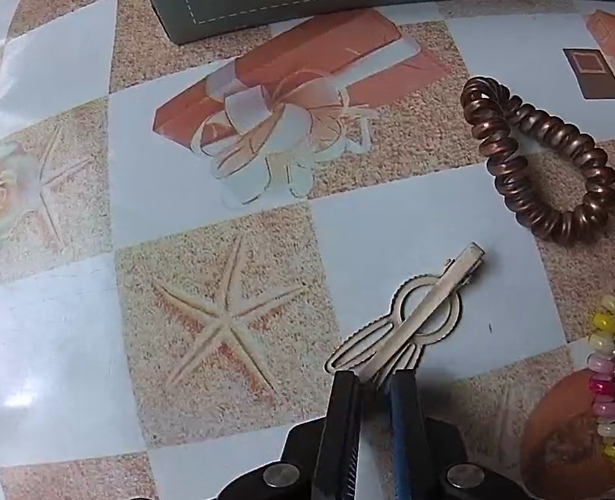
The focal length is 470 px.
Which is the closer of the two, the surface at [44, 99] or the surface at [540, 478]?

That would be the surface at [540, 478].

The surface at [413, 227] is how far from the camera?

It's roughly 14.0 centimeters from the lens.

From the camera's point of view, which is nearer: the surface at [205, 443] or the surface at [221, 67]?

I'd say the surface at [205, 443].

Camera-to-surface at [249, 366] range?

13.3 centimeters.

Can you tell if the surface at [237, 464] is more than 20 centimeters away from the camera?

no

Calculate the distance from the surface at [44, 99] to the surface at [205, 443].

Just about 15.1 centimeters.

